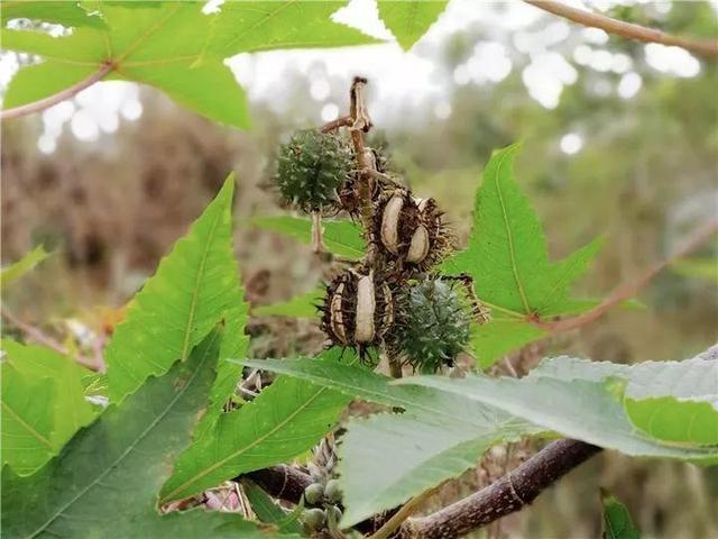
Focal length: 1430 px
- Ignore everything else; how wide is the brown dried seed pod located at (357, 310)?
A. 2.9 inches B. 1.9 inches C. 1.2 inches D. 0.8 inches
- D.
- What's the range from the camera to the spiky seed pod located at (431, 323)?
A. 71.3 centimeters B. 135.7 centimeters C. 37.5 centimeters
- C.
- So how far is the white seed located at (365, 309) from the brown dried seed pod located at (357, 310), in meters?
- 0.002 meters
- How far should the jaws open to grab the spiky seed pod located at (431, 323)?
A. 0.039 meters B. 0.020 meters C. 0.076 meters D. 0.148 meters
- B.
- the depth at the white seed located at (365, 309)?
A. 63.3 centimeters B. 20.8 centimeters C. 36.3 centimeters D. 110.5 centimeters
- C.
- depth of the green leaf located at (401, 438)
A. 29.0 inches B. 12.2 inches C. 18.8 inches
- B.
